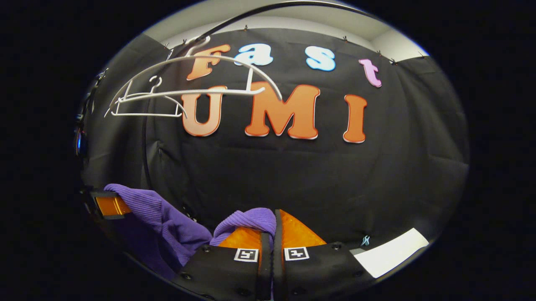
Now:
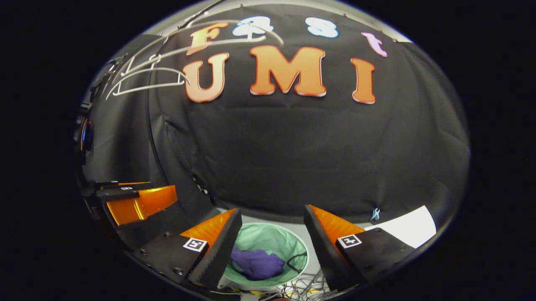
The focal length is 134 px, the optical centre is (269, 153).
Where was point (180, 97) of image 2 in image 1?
[176, 126]
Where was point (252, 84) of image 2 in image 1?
[247, 125]
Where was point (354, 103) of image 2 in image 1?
[344, 144]
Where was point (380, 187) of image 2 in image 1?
[369, 218]
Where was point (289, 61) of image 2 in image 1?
[285, 101]
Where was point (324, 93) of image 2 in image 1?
[315, 136]
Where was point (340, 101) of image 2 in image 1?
[330, 142]
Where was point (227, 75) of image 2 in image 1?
[224, 110]
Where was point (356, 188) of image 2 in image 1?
[345, 221]
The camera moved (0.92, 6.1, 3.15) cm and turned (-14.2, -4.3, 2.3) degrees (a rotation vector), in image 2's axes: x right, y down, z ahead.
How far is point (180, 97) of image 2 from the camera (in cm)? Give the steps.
Match in image 1: (176, 126)
Lens distortion: too large to triangulate
Estimated depth: about 63.3 cm
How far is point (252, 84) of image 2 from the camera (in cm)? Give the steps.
Match in image 1: (247, 125)
Lens distortion: too large to triangulate
Estimated depth: about 55.5 cm
